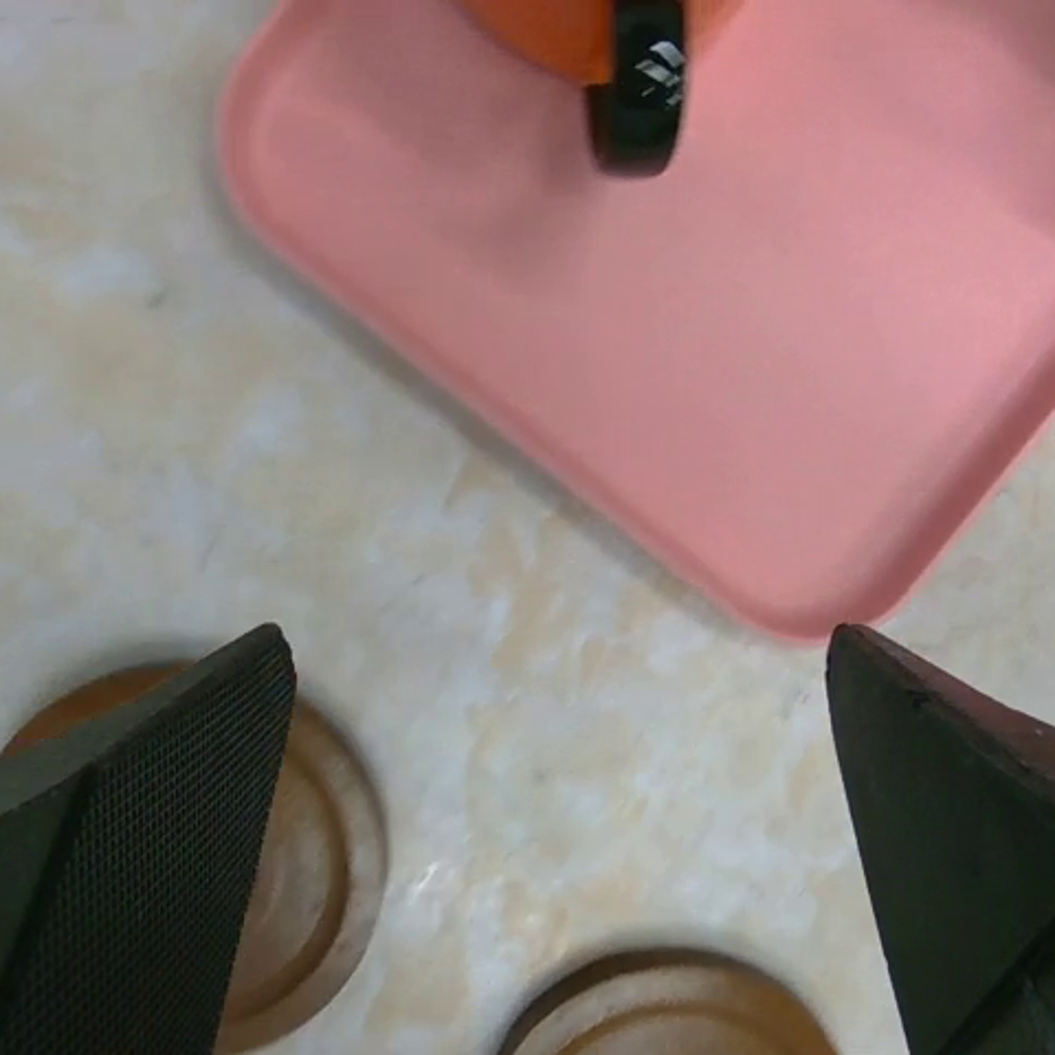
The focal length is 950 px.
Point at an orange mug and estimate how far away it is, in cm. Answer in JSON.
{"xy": [616, 45], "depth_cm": 18.0}
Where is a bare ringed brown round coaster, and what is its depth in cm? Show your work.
Position in the image: (656, 1001)
Endpoints: (532, 1002), (801, 1002)
Size in pixels = 801 - 532 = 269 px
Real size: about 7.6 cm
Distance = focal length * real size / size in pixels = 950 * 7.6 / 269 = 26.8 cm
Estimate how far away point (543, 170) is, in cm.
25.0
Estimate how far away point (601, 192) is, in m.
0.251
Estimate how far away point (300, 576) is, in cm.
25.6
